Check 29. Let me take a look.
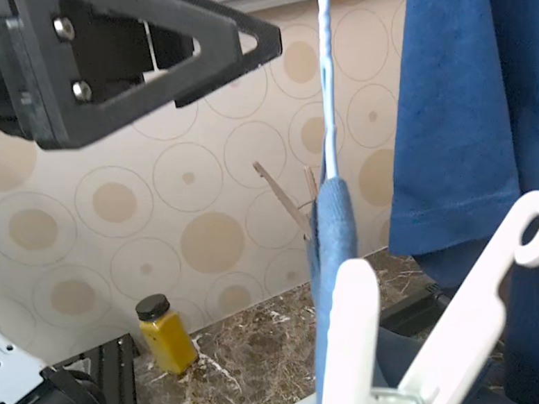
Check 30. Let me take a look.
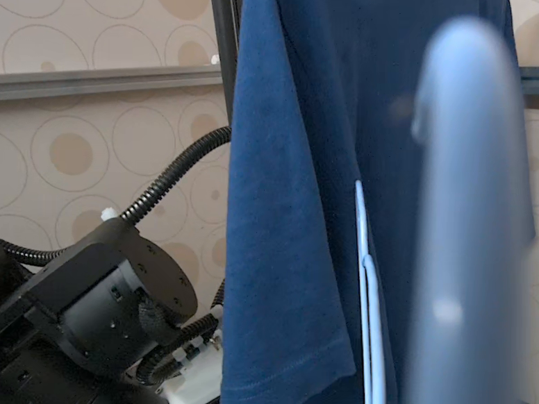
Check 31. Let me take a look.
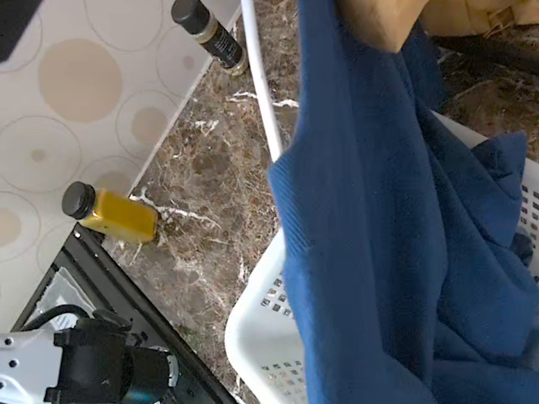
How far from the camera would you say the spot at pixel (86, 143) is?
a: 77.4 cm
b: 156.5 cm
a: 77.4 cm
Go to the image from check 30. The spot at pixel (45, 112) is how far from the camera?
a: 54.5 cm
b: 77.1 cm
b: 77.1 cm
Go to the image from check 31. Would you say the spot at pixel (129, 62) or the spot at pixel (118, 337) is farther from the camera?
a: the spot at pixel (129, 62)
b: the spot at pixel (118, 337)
a: the spot at pixel (129, 62)
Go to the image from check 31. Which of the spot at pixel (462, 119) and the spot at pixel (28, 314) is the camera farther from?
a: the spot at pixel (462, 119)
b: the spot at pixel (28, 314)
b: the spot at pixel (28, 314)
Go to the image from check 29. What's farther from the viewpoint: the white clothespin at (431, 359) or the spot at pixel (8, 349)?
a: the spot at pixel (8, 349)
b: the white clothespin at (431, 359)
a: the spot at pixel (8, 349)
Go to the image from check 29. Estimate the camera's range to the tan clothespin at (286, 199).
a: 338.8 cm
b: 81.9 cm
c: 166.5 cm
b: 81.9 cm
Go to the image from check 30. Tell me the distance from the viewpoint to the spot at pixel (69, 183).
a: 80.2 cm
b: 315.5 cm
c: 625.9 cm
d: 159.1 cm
a: 80.2 cm
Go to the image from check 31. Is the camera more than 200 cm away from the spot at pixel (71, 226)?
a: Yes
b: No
b: No
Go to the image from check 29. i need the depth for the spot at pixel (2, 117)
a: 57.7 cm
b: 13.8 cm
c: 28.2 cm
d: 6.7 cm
c: 28.2 cm
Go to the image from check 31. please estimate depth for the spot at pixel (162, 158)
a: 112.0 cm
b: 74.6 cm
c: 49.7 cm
b: 74.6 cm
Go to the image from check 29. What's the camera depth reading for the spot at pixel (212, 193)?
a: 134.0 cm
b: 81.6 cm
b: 81.6 cm
